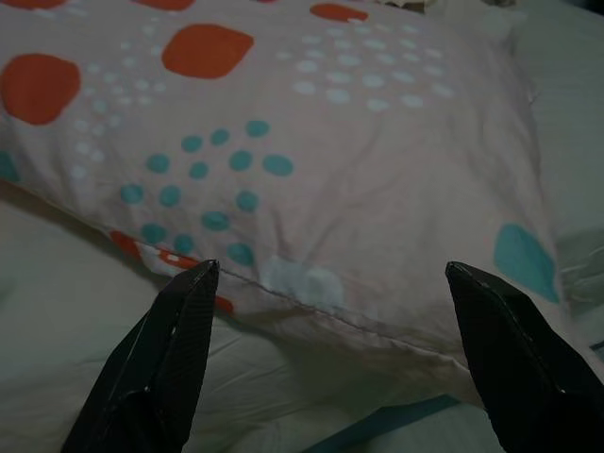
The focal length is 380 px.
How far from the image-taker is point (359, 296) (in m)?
0.205

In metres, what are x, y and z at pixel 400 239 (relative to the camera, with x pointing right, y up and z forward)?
(0.053, -0.007, 0.202)

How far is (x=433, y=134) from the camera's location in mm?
231

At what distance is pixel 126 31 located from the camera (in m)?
0.291

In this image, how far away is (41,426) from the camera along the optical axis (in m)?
0.242

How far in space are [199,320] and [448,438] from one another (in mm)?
669

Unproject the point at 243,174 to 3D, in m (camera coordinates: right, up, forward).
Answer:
(-0.032, 0.030, 0.224)

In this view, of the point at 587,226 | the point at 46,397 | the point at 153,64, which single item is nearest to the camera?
the point at 46,397

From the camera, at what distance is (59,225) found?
31.1cm

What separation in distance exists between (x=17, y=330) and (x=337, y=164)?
0.774 ft

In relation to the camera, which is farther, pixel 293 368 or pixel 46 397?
pixel 293 368

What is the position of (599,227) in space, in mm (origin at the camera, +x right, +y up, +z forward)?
(275, -1, 351)

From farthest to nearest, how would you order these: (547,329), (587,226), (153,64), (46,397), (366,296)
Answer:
(587,226), (153,64), (46,397), (366,296), (547,329)

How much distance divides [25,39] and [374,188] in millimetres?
277

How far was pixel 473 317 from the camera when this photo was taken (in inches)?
3.87

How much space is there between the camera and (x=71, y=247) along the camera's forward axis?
11.67 inches

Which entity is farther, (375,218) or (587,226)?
(587,226)

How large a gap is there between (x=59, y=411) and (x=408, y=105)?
291 millimetres

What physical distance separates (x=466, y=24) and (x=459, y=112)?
45.1cm

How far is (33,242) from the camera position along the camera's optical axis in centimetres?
30.2

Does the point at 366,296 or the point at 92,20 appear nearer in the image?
the point at 366,296

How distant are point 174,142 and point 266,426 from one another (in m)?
0.257

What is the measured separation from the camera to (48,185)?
26.3 cm
